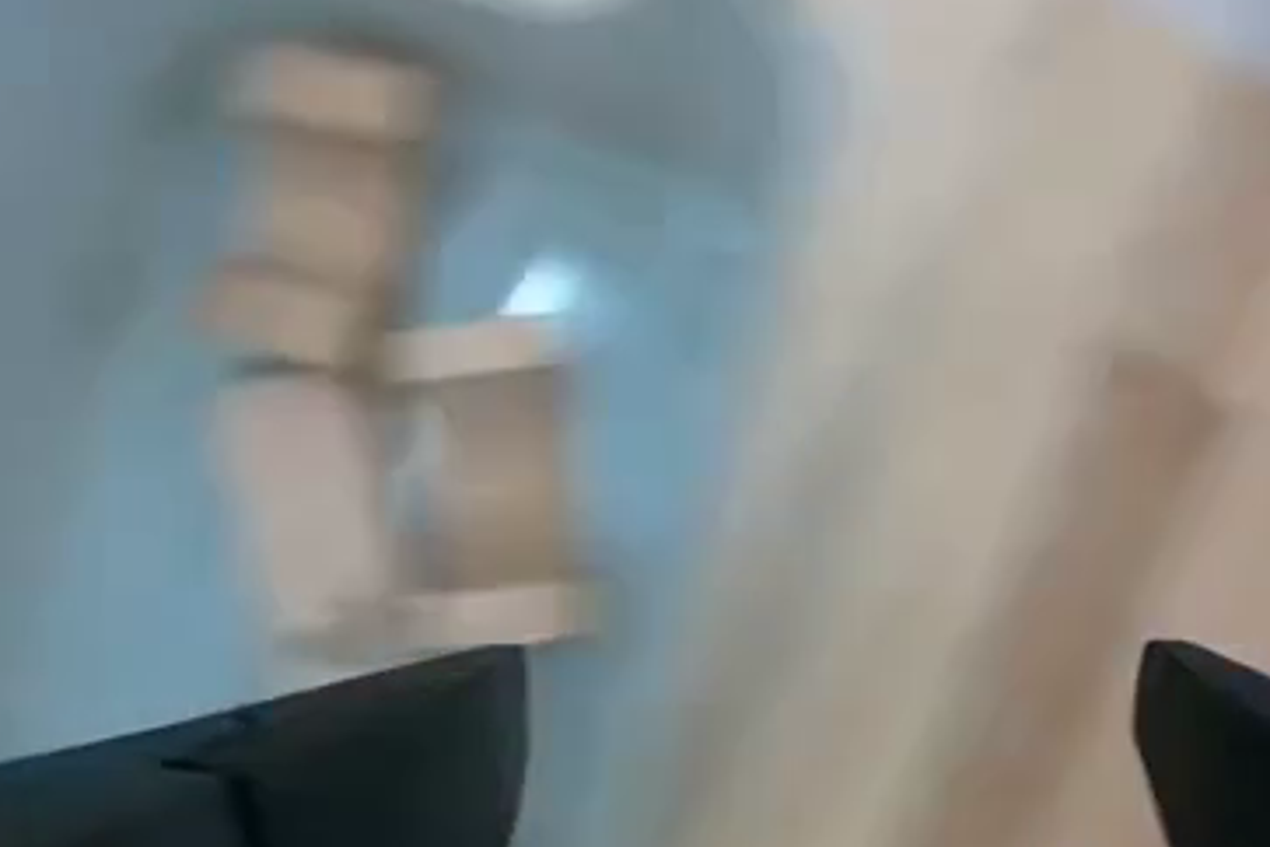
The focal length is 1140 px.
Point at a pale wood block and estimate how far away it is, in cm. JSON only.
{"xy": [344, 92], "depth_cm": 24.1}
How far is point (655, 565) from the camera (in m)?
0.243
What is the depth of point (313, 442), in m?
0.232
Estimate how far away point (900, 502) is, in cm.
24.8
